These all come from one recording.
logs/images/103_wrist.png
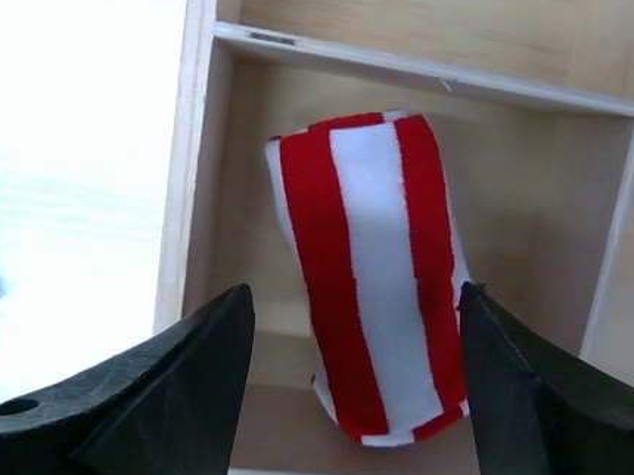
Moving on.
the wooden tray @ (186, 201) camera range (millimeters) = 139
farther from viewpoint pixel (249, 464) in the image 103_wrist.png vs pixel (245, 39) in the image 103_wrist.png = pixel (249, 464) in the image 103_wrist.png
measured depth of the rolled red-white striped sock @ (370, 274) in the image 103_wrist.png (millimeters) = 143
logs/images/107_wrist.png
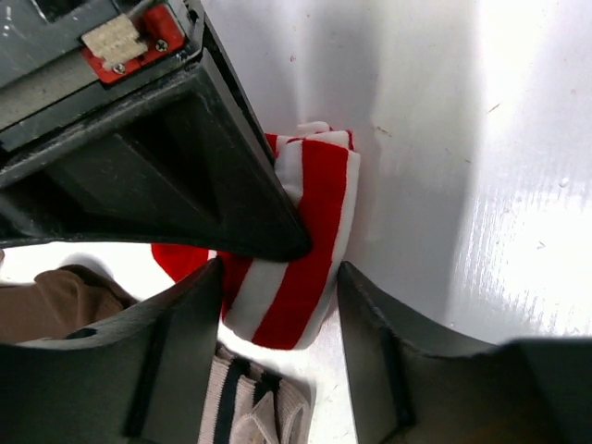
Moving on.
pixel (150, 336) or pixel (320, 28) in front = pixel (150, 336)
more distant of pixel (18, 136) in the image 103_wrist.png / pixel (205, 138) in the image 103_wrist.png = pixel (18, 136) in the image 103_wrist.png
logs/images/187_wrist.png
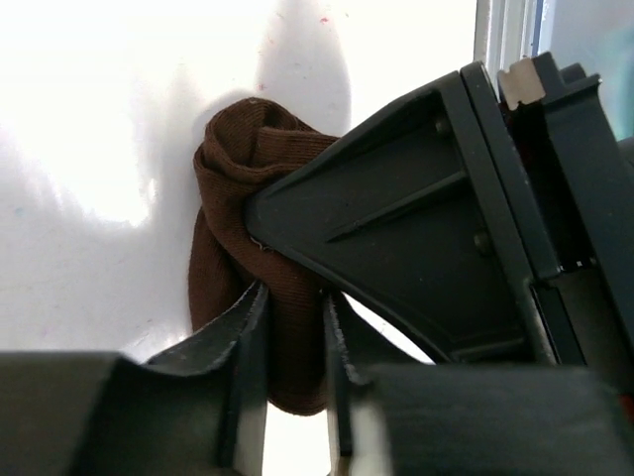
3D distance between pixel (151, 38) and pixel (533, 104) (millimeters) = 112
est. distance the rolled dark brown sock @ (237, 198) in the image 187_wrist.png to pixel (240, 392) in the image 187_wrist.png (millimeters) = 65
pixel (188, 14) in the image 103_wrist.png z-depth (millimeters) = 130
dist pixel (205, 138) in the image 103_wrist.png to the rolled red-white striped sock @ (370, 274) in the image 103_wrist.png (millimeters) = 52
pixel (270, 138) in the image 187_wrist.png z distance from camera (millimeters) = 134
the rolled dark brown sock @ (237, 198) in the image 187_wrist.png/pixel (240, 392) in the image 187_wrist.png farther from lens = rolled dark brown sock @ (237, 198) in the image 187_wrist.png
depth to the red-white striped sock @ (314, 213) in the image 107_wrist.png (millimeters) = 128
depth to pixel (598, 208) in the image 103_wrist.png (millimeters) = 152
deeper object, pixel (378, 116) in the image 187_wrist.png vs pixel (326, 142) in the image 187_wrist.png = pixel (326, 142) in the image 187_wrist.png
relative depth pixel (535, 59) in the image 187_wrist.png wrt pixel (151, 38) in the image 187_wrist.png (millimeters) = -46
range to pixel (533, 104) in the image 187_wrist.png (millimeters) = 77
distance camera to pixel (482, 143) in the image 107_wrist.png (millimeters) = 128
